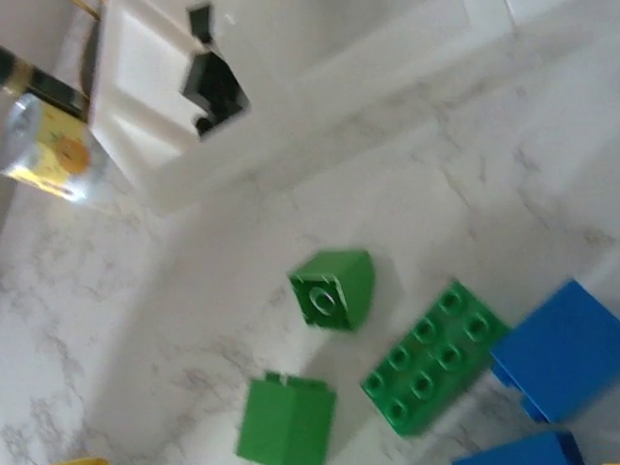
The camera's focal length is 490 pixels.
Turn the picture a full 360 degrees. Is the green brick at (443, 354) now to the right or left of the blue plastic brick at (571, 348)?
Left.

A box must be placed so both the blue plastic brick at (571, 348) and the green brick at (443, 354) are to its right in the image. Which one should it sit just beside, the green brick at (443, 354) or the blue plastic brick at (571, 348)?
The green brick.

